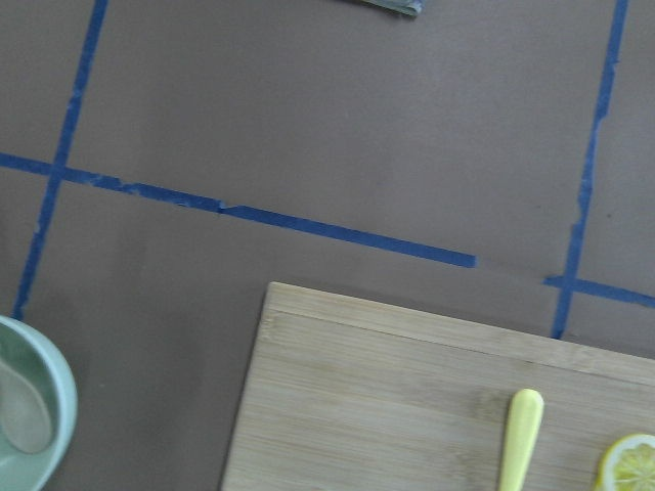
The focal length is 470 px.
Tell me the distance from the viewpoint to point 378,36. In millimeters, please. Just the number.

370

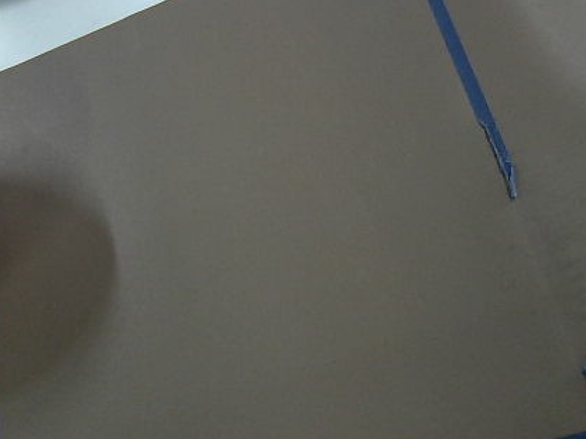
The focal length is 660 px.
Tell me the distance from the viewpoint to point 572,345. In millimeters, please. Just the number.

383

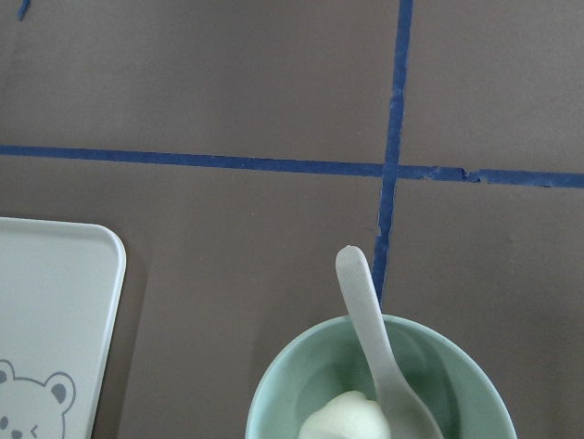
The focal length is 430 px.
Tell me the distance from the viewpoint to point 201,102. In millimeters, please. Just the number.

364

